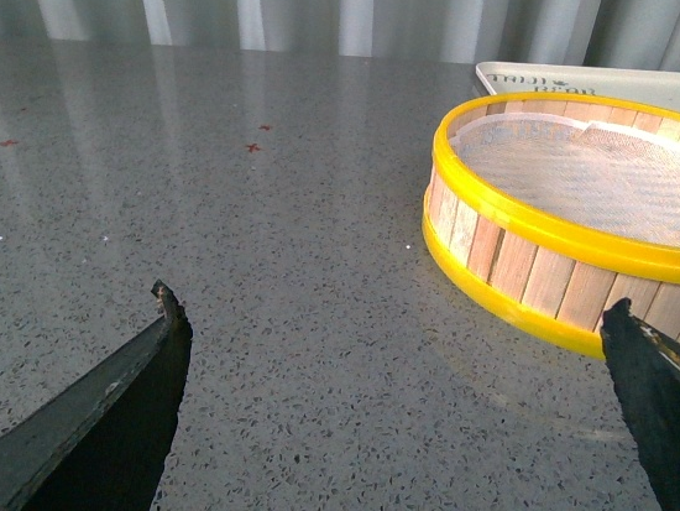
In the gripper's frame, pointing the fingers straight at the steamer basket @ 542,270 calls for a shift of 8.5 centimetres right and 7.0 centimetres down.
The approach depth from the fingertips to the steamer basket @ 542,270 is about 11.7 centimetres.
